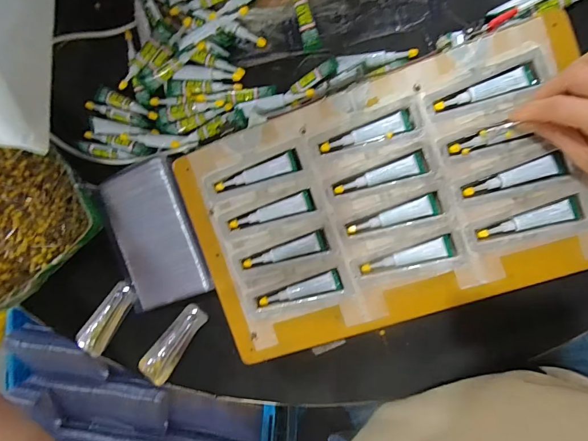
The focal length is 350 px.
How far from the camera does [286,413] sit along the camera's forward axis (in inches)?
28.46

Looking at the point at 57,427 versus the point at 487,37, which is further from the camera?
the point at 57,427

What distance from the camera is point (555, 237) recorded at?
12.40 inches

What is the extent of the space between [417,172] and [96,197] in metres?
0.35

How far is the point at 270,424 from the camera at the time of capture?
595mm

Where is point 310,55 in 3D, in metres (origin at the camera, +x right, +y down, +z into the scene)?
(0.018, -0.178, 0.371)

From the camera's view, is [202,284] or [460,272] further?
[202,284]

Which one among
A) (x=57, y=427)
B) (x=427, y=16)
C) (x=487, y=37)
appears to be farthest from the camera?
(x=57, y=427)

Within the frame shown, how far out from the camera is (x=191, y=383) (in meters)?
0.42

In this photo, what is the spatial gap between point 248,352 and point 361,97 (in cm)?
28.2

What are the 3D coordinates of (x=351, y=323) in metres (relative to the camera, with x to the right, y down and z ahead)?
(0.058, 0.102, 0.349)

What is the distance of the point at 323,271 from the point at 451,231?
0.419 feet

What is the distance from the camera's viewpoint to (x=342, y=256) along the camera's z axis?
1.126ft

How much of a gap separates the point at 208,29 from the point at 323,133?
0.16m

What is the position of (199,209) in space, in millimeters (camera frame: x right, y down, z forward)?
(-99, -12, 365)

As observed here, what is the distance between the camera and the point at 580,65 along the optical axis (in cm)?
25.9

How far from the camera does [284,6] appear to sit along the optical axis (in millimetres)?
365

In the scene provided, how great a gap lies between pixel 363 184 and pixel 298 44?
168mm

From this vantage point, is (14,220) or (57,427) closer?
(14,220)

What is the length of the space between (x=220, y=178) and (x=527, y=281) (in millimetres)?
310

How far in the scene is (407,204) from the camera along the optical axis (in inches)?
13.12

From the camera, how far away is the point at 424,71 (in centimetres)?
31.6

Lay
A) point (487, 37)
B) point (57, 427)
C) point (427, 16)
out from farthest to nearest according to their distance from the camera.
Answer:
1. point (57, 427)
2. point (427, 16)
3. point (487, 37)
